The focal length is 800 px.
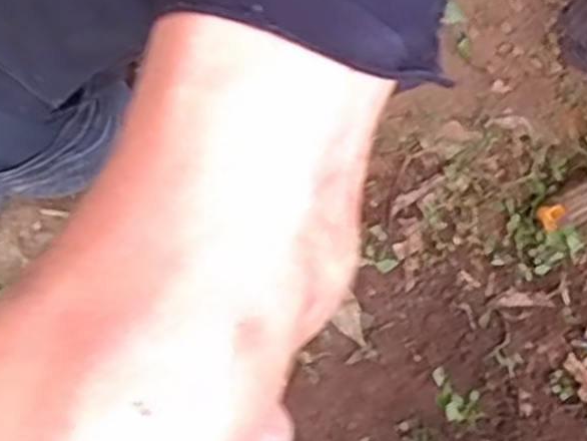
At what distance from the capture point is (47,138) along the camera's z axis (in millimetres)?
601

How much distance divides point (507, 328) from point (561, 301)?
5.3 cm

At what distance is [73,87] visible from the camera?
0.49 m

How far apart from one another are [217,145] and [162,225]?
0.69 inches

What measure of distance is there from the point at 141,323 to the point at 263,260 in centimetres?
2.5

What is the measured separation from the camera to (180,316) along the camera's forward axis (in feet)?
0.45

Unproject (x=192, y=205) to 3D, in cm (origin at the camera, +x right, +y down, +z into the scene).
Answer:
(-1.8, -0.3, 14.1)

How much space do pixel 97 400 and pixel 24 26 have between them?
338 mm

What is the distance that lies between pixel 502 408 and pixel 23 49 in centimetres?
46.6

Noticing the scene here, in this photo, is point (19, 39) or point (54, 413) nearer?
point (54, 413)

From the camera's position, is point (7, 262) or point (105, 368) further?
point (7, 262)

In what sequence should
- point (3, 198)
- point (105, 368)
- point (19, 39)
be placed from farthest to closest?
1. point (3, 198)
2. point (19, 39)
3. point (105, 368)

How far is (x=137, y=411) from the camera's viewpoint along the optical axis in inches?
5.19

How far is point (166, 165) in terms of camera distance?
142 mm

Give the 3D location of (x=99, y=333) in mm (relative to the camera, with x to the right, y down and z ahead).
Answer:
(-33, 19, 136)

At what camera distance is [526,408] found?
2.194ft

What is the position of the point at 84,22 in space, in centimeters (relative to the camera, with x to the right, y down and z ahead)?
(-10.7, -10.2, 40.3)

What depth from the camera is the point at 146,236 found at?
0.461ft

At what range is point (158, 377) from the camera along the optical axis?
13.3 centimetres

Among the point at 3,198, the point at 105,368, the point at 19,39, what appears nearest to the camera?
the point at 105,368

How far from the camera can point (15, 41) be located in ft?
1.43

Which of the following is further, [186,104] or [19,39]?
[19,39]
